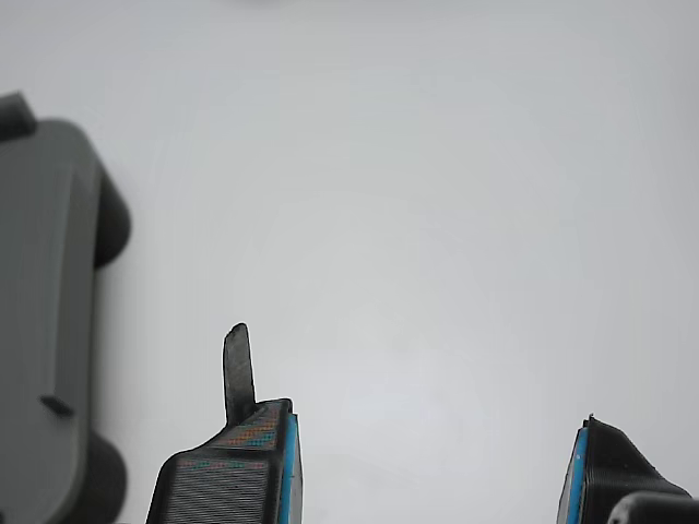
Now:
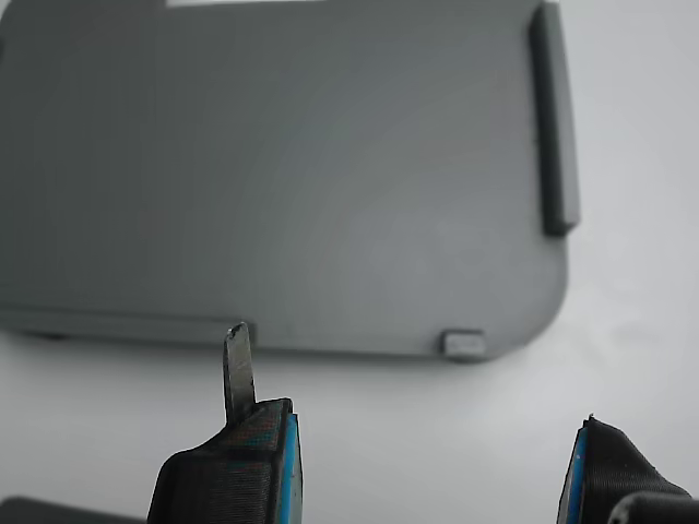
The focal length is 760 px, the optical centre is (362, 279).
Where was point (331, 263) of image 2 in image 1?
out of view
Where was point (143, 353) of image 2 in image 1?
out of view
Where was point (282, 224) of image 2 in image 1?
out of view
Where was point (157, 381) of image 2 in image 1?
out of view
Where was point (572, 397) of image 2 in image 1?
out of view
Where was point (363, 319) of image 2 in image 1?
out of view
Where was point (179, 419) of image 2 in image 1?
out of view
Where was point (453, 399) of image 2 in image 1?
out of view
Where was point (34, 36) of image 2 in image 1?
out of view
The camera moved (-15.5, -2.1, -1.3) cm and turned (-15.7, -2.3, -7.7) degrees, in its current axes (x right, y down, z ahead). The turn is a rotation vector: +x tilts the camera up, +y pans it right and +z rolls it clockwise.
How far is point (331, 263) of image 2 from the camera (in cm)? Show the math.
Same point in image 1: out of view, so can't triangulate
Estimated depth ≈ 25.8 cm
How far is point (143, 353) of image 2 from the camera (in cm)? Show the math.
Same point in image 1: out of view, so can't triangulate
Estimated depth ≈ 30.5 cm
